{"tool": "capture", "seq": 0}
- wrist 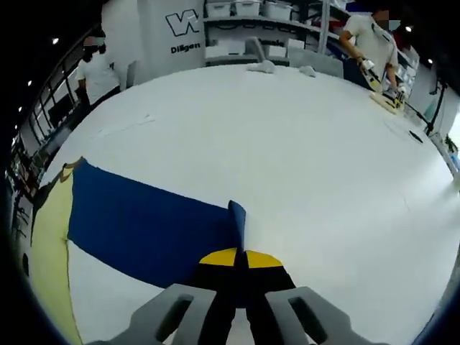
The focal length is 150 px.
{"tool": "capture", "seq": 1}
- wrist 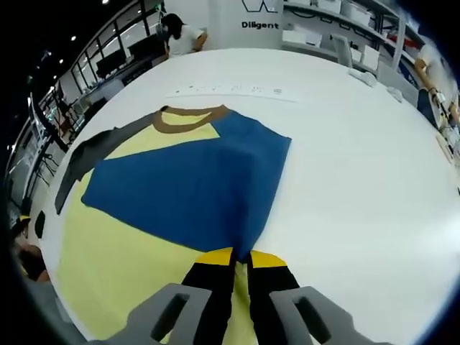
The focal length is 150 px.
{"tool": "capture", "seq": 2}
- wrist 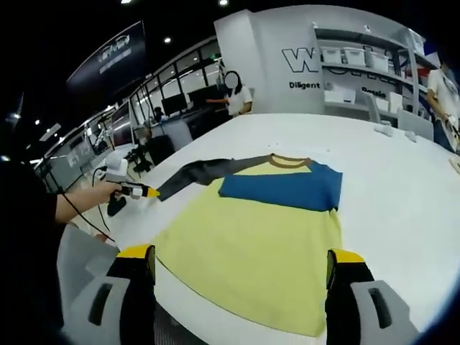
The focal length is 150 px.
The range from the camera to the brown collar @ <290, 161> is eighteen inches.
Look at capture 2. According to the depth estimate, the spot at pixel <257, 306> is six inches from the camera.
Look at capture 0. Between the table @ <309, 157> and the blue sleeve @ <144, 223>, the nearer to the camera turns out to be the blue sleeve.
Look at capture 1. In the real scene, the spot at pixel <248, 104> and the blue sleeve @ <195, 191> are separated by seven inches, point to point.
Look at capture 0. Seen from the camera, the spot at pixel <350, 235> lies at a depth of five inches.
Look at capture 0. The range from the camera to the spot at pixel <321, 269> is four inches.
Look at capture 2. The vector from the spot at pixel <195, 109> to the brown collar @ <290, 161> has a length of ninety-two inches.
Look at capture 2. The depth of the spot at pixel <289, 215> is eleven inches.
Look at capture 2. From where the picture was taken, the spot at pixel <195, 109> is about ninety inches away.
